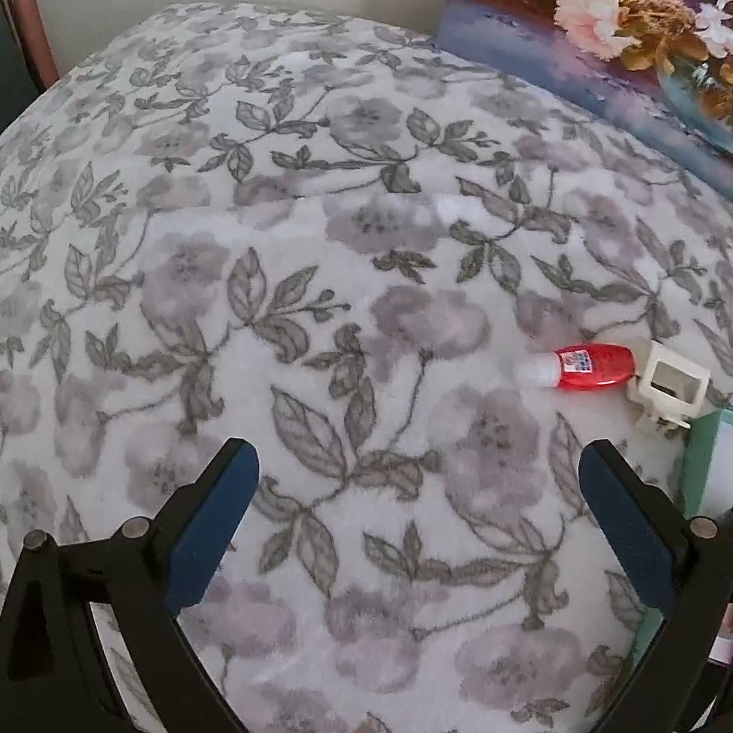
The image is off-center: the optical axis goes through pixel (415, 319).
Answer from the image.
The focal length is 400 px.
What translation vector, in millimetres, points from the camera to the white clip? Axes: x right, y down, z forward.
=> (154, 33, 206)
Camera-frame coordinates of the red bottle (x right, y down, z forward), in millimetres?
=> (91, 20, 210)
